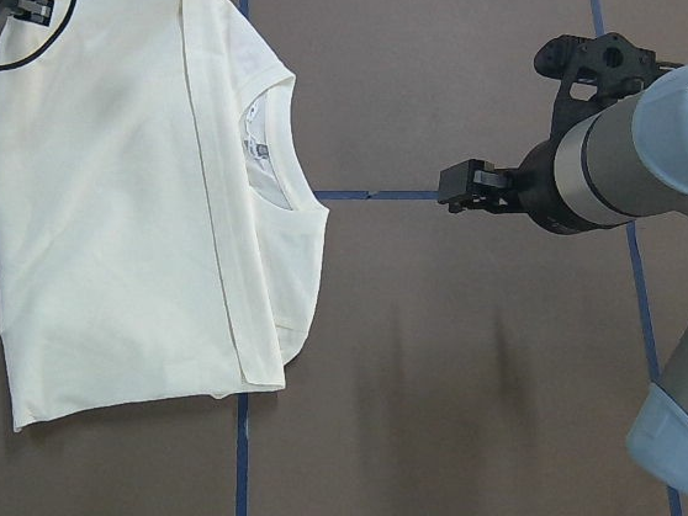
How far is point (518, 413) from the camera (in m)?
0.82
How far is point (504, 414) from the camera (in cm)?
82.1
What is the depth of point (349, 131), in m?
0.93
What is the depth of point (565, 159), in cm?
57.2
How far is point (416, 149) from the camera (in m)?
0.92
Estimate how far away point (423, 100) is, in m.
0.94
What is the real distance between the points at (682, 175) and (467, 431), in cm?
39.9
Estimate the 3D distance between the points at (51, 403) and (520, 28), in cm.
65.9
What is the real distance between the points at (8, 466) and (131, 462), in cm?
11.3
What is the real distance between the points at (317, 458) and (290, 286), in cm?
17.1
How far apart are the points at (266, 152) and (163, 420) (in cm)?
30.1
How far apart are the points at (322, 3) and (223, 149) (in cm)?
22.8
